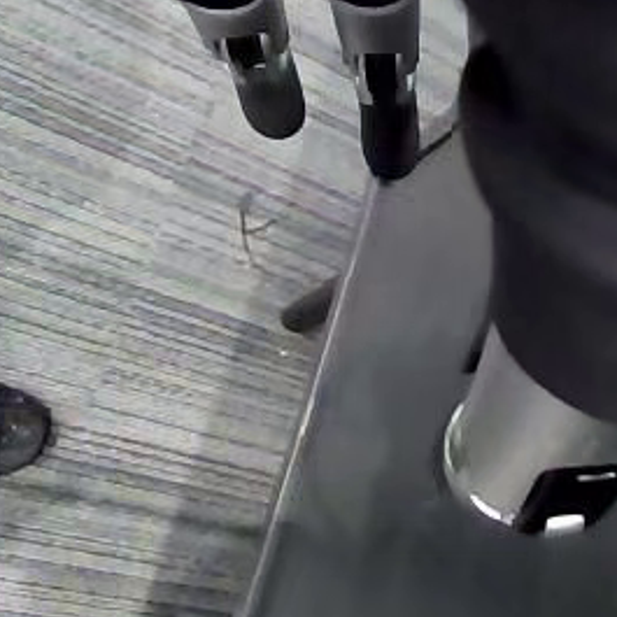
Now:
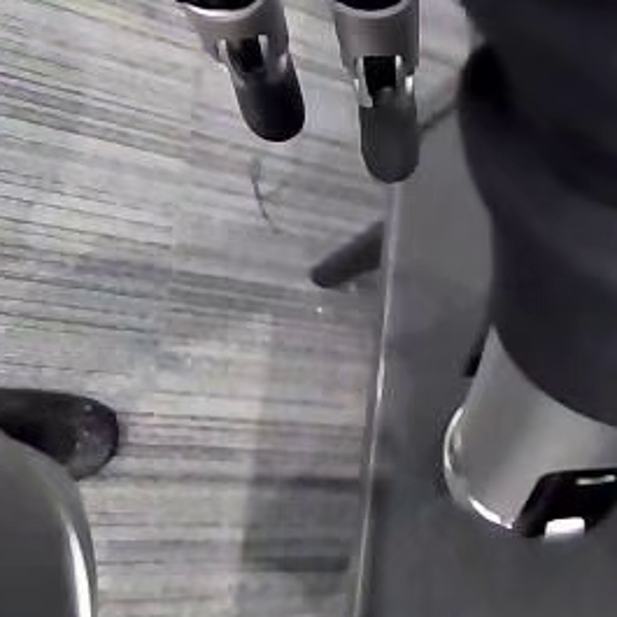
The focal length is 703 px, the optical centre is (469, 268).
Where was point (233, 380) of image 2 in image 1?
[177, 408]
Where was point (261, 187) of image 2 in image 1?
[248, 221]
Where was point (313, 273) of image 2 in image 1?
[283, 314]
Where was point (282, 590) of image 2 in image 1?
out of view
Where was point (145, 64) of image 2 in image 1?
[157, 86]
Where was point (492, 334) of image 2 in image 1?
on the gripper
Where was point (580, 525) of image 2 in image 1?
on the gripper
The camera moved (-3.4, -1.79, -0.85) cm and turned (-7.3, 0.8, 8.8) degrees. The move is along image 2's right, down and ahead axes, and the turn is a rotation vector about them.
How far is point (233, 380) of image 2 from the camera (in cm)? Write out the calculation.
Same point in image 1: (177, 408)
Lens distortion: small
Without the rotation = (177, 408) rotated by (7.3, -0.8, -8.8) degrees = (189, 360)
Parallax in x = 189 − 233 = -44 px
Pixels from centre = 189 − 469 = -280 px
Depth = (focal length × move right − pixels from centre × move ahead) ÷ parallax = (703 × (-3.4) − (-280) × (-0.85)) ÷ (-44) = (-2390.2 − 238) ÷ (-44) = -2628.2 ÷ (-44) = 59.7 cm
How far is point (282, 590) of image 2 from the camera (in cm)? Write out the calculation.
Same point in image 1: out of view, so can't triangulate
Depth by eye ≈ 59.4 cm
